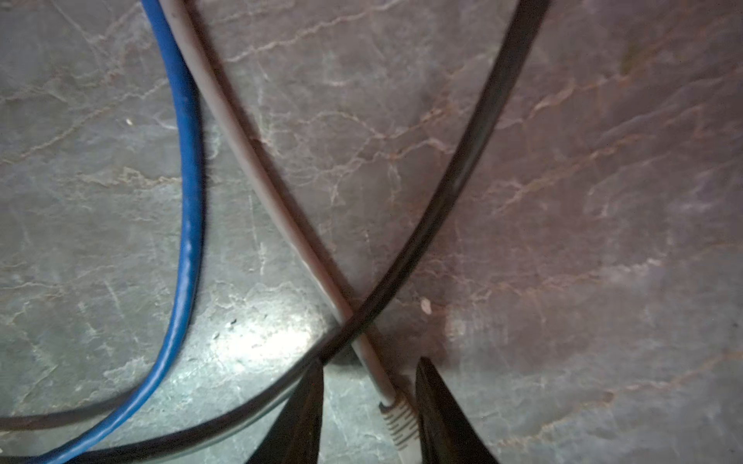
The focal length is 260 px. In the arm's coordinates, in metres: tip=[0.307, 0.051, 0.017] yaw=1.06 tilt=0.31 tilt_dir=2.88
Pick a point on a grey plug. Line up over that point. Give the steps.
Grey plug: at (399, 422)
Spot straight below the gripper: (365, 359)
Offset right in the picture ≈ 0.014 m
Offset up in the picture ≈ -0.023 m
Picture right, in the arm's axes = (cos(yaw), sin(yaw)) = (cos(1.06), sin(1.06)) = (0.489, 0.872)
Picture up, in the arm's axes = (-sin(yaw), cos(yaw)) = (-0.872, 0.489)
Move = offset right × picture right + offset up × picture up = 0.014 × (0.489, 0.872) + (-0.023) × (-0.872, 0.489) = (0.027, 0.001) m
Goal = tip + move = (0.307, 0.051) + (0.027, 0.001) = (0.334, 0.052) m
Distance to move = √(0.027² + 0.001²) = 0.027 m
Lined up already (within 0.02 m)? 0.027 ≥ 0.02, so no
